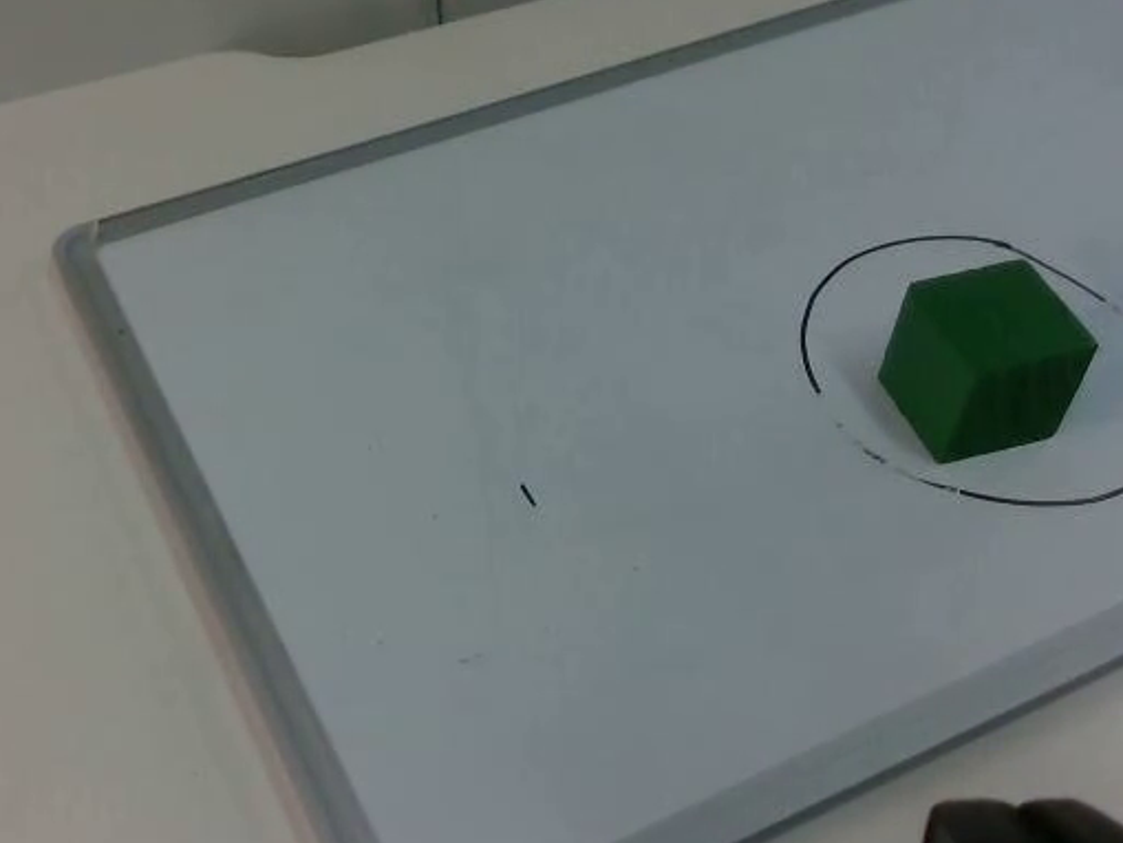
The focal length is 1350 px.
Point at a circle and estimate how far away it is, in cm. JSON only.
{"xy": [1115, 446], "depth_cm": 51.6}
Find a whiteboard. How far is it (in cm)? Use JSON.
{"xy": [590, 563], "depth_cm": 48.6}
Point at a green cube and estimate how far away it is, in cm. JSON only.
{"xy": [987, 360], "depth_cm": 47.8}
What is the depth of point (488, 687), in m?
0.453
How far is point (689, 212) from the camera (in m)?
0.617
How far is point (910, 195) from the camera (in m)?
0.620
